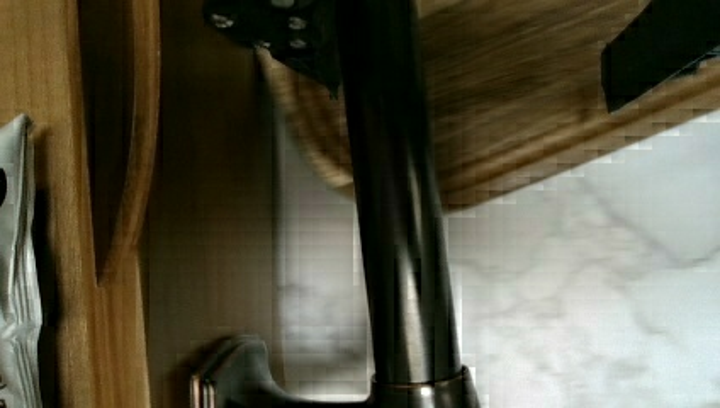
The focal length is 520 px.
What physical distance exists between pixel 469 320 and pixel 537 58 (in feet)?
0.335

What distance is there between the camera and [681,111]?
7.53 inches

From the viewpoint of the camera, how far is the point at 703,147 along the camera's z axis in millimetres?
198

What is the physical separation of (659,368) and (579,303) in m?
0.037

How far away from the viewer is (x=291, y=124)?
200 mm

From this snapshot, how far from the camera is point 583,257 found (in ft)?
0.658

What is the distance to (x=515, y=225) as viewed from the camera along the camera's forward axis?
20.4 cm

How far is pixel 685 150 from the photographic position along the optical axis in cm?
19.9

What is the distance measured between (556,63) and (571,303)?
0.090 meters

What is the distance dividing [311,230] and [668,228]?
0.449 ft

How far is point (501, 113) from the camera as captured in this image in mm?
195

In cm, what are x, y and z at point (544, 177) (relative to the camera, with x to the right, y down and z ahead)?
(6.7, -0.8, 20.0)

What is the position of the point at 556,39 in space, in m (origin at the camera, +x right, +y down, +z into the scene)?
(0.069, -0.058, 0.193)

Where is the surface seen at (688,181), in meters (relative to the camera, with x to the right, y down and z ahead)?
(0.121, -0.007, 0.198)

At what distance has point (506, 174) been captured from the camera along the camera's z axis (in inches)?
7.75

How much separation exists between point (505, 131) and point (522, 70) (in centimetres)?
2.3

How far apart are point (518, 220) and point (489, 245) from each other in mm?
15

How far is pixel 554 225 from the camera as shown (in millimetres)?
202
